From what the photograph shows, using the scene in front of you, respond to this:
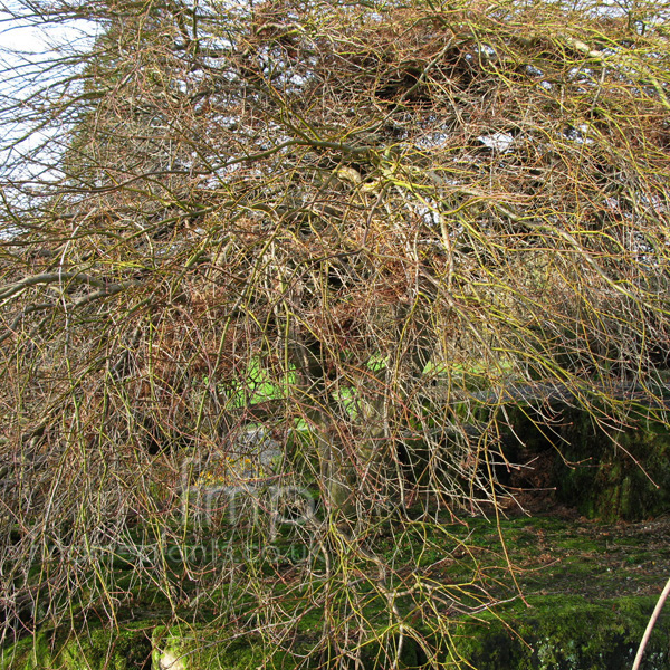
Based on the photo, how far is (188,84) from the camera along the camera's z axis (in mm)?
4996

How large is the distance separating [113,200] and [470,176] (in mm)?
2483

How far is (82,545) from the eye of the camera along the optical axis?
3857mm

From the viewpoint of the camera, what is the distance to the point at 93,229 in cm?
353

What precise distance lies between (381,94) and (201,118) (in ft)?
7.12

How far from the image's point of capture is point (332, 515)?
2945mm

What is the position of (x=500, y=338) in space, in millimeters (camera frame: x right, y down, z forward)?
(739, 17, 2928)

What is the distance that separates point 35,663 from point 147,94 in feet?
11.4

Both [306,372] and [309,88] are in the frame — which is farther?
[309,88]

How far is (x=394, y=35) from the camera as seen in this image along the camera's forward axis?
18.1 feet

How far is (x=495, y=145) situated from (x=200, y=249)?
270 cm

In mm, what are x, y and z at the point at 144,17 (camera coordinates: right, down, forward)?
(-1340, -2236, 4625)

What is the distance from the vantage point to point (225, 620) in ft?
11.2

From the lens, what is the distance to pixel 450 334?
397cm

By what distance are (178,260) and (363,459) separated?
146 centimetres

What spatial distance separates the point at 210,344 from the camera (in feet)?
11.9

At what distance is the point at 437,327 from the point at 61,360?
91.0 inches

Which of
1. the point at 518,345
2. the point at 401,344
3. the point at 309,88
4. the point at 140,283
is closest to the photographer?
the point at 401,344

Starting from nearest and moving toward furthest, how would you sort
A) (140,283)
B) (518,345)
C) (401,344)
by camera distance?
(401,344), (140,283), (518,345)

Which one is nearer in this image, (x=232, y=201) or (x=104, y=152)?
(x=232, y=201)

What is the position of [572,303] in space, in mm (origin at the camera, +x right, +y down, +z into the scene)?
(1729, -232, 4789)

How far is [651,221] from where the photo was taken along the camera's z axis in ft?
15.6

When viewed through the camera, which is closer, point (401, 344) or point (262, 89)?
point (401, 344)
